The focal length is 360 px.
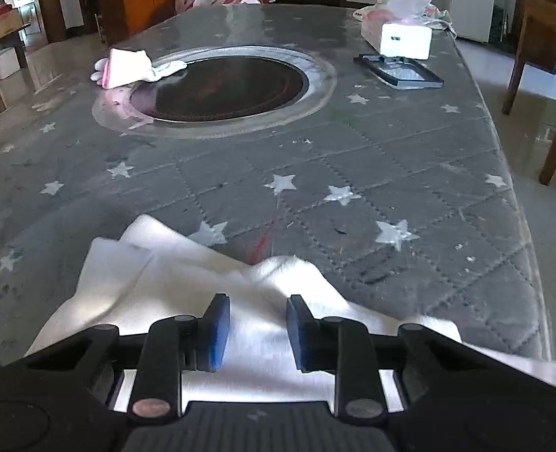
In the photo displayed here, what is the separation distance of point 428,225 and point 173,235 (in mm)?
172

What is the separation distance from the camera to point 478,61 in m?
2.617

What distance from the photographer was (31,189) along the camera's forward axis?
0.925 feet

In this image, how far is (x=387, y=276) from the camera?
21.1 cm

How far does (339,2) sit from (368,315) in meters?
4.584

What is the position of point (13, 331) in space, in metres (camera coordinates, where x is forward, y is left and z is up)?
(0.177, 0.165, -0.069)

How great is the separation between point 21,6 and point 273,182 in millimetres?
5239

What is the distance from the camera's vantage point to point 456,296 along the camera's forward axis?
0.649ft

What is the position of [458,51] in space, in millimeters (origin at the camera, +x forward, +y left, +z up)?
(568, -350, 327)

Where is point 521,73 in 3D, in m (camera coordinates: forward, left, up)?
(1.659, -1.474, 0.887)

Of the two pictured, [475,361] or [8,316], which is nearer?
[475,361]

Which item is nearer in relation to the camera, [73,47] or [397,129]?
[397,129]

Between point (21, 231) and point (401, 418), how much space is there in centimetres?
30.0

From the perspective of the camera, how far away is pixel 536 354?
0.163 meters

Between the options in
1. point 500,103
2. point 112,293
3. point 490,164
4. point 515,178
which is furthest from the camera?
point 500,103

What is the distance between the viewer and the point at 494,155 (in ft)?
1.013

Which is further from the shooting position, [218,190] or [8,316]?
[218,190]

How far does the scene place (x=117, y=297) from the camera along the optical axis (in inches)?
6.48

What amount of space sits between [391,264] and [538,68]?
3963 mm

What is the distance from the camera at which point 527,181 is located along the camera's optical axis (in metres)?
1.400

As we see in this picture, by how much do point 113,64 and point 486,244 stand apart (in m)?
0.483

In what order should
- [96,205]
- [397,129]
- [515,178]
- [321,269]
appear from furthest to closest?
[515,178] > [397,129] > [96,205] > [321,269]

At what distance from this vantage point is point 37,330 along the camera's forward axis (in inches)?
7.06
